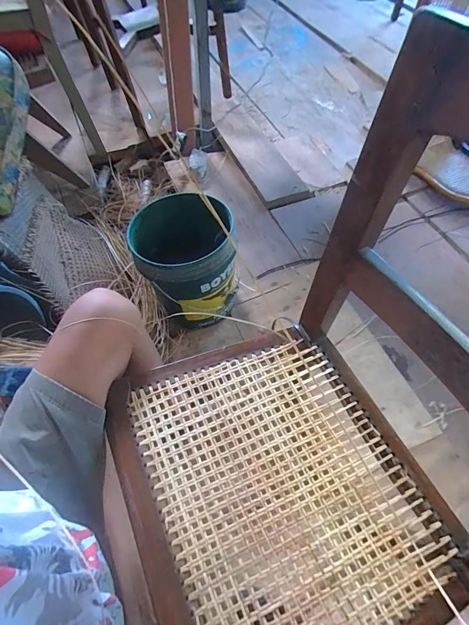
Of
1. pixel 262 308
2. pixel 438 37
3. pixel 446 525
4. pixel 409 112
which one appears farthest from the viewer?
pixel 262 308

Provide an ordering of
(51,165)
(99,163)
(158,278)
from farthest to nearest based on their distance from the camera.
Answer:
(99,163), (51,165), (158,278)

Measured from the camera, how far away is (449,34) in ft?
0.83

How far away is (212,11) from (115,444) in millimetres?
1568

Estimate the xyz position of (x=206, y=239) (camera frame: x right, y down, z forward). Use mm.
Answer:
(-88, -229, 1050)

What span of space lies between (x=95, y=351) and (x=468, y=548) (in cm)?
60.3

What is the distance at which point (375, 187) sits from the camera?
353 millimetres

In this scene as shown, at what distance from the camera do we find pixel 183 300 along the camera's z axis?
0.96 meters

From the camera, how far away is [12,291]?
2.591 ft

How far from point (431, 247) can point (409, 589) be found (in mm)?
1176

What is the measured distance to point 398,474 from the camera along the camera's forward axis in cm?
48.0

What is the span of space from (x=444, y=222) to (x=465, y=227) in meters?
0.08

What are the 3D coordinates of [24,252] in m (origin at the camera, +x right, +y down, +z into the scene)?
(-0.544, -0.156, 0.863)

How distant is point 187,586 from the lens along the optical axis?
414 millimetres

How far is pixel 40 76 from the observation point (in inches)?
45.32

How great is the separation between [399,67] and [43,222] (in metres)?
1.06

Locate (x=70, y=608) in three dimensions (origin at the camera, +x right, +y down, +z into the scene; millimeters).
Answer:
(-157, 284, 316)

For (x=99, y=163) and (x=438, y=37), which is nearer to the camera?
(x=438, y=37)

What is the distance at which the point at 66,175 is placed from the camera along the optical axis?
4.971 ft

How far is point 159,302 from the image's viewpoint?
1.11 metres

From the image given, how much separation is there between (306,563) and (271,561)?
4.4cm

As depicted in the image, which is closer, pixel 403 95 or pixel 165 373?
pixel 403 95

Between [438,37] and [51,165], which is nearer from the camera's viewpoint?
[438,37]
